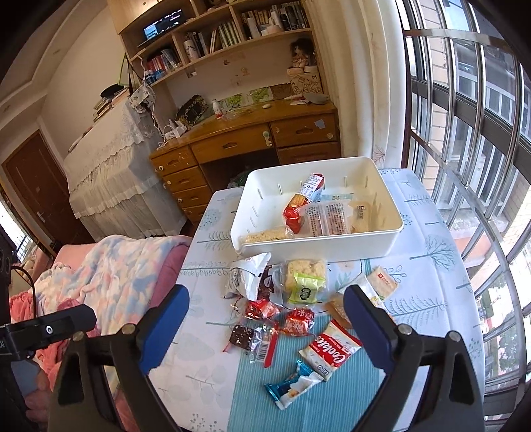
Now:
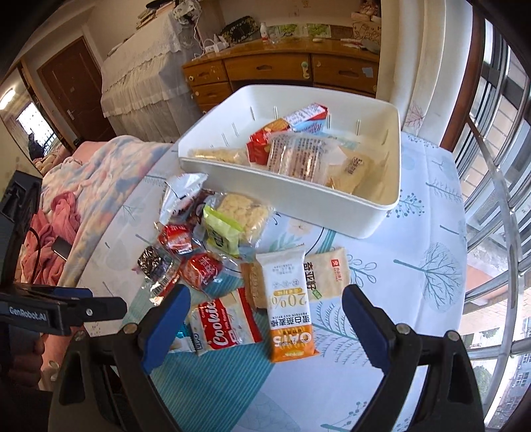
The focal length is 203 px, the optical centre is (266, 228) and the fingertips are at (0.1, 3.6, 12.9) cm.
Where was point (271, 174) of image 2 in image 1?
[318, 237]
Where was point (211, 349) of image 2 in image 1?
[335, 369]
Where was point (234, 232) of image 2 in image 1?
[321, 282]
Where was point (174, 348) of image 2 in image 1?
[306, 386]
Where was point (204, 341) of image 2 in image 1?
[328, 366]
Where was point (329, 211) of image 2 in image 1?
[362, 247]
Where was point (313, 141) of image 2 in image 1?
[336, 206]
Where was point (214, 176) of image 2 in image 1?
[275, 252]
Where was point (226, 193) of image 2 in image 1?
[286, 262]
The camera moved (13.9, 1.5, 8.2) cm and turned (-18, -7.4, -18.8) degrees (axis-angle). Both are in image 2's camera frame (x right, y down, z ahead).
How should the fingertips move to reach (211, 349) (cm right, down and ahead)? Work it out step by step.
Same point in image 1: (335, 369)
Lens distortion: too large to triangulate
Depth ~ 19.8 cm
Right of the camera ~ -6.3 cm
Down from the camera ~ 13.9 cm
From the fingertips = (right, down, depth) - fingertips = (-6.3, 13.9, 19.8) - (0.1, 3.6, 12.9) = (-6.4, 10.3, 6.9) cm
Between the fingers? no
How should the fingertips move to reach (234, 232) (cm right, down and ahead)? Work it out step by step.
Same point in image 1: (321, 282)
Lens distortion: small
Without the rotation = (321, 282) rotated by (18, 7.4, 18.8) degrees = (337, 238)
Parallax in x = 337 - 234 = 103 px
Pixels from centre = 337 - 266 = 71 px
Depth = (focal length * move right - pixels from centre * move ahead) / parallax = (203 * 13.9 - 71 * 8.2) / 103 = (2821.7 - 582.2) / 103 = 2239.5 / 103 = 21.7 cm
Right of the camera = (x - centre x) * depth / focal length = (234 - 266) * 21.7 / 203 = -3.4 cm
Down from the camera = (y - centre y) * depth / focal length = (232 - 228) * 21.7 / 203 = 0.4 cm
From the fingertips = (right, down, depth) - fingertips = (-3.4, 0.4, 21.7) - (0.1, 3.6, 12.9) = (-3.5, -3.2, 8.8) cm
Between the fingers? no
